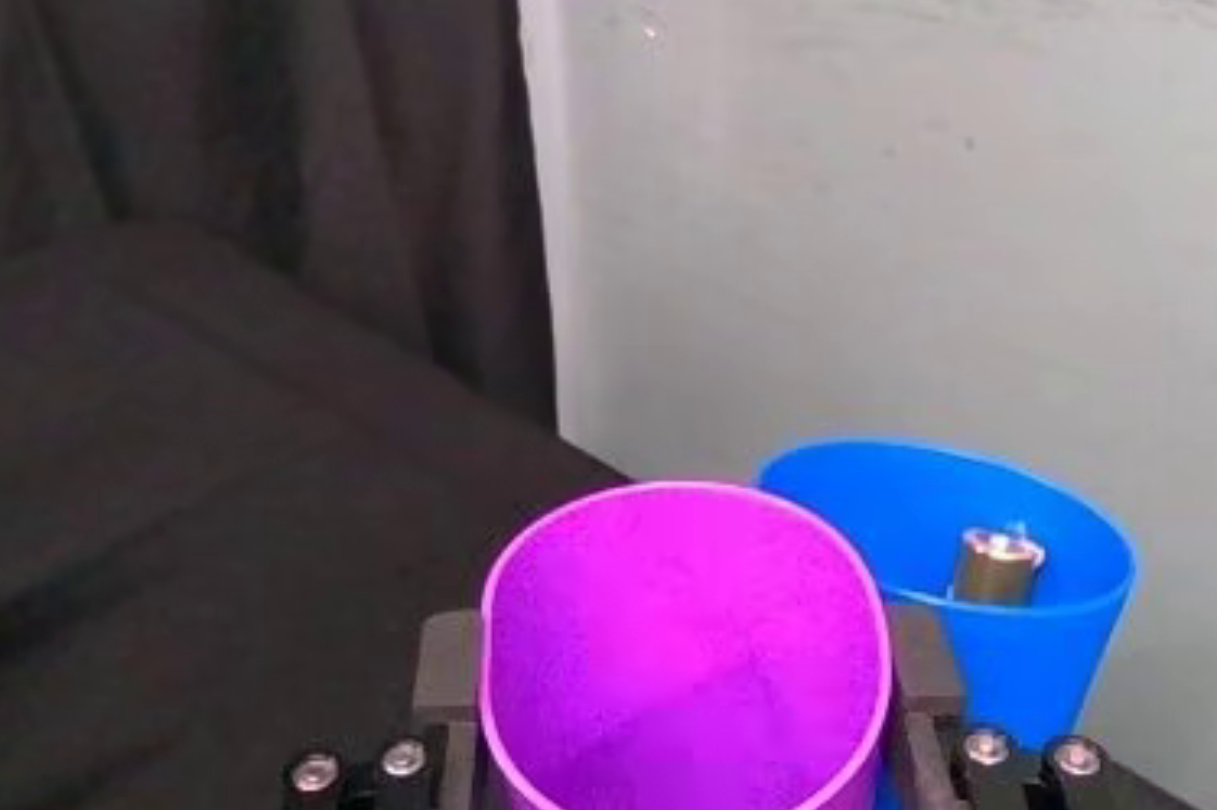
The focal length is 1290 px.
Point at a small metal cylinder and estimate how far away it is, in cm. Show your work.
Pixel: (987, 564)
Opposite edges: (955, 566), (1042, 566)
Size in the image = 1042 - 955 = 87 px
True size: about 1.9 cm
Depth = focal length * true size / size in the image = 1290 * 1.9 / 87 = 28.2 cm
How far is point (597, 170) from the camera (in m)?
0.961
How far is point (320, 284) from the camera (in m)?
0.935
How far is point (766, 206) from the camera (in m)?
0.838
